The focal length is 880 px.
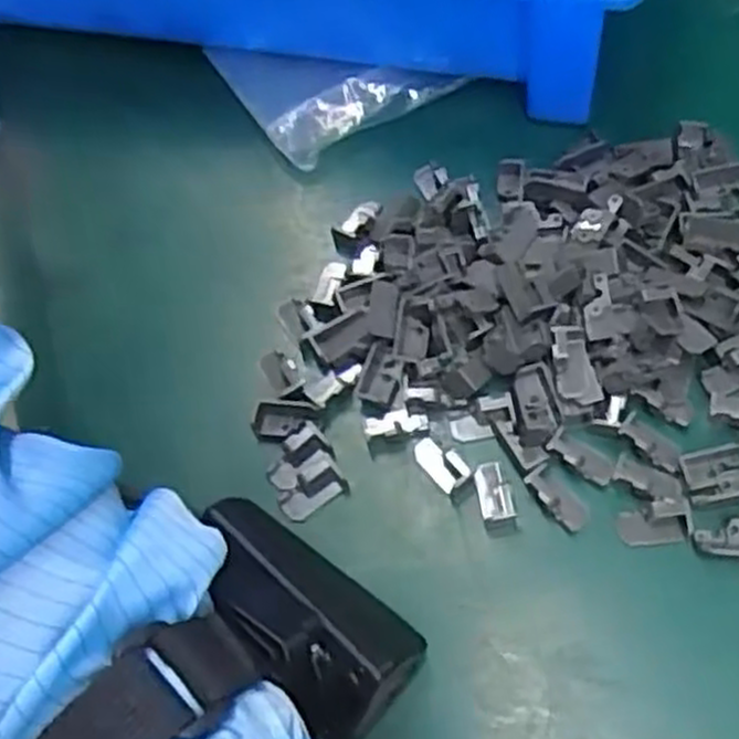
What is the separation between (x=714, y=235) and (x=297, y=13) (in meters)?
0.17

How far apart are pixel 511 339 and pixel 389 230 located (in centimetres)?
6.6

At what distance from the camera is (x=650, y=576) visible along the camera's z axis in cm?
26.2

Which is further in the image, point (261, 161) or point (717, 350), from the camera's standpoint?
point (261, 161)

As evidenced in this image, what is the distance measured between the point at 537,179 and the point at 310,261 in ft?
0.28

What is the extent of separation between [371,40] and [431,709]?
23.4 cm

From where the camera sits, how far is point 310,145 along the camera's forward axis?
1.117ft

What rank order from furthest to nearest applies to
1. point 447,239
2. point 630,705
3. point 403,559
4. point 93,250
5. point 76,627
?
point 93,250 > point 447,239 > point 403,559 > point 630,705 > point 76,627

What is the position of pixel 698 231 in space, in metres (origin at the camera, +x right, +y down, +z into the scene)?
(0.117, -0.049, 0.299)

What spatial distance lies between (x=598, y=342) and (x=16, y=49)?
0.28 m

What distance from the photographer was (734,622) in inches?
9.92

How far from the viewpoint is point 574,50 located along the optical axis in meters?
0.30

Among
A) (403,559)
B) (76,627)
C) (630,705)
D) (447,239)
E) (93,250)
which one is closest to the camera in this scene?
(76,627)

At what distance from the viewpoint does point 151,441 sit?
0.30 metres

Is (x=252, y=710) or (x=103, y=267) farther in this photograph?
(x=103, y=267)

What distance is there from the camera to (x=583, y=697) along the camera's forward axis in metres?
0.25

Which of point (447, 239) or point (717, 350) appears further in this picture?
point (447, 239)

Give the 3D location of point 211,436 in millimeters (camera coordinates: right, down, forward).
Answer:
(-51, 22, 300)

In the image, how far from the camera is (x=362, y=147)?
0.34m

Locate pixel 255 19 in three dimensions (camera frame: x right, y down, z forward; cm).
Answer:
(-4.2, -13.3, 33.6)

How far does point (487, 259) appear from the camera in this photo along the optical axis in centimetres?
30.2

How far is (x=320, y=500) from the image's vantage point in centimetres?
28.8
